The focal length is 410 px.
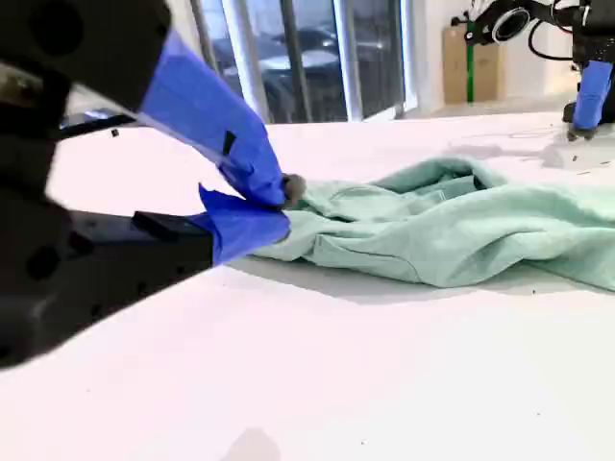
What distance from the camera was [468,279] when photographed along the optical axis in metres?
0.212
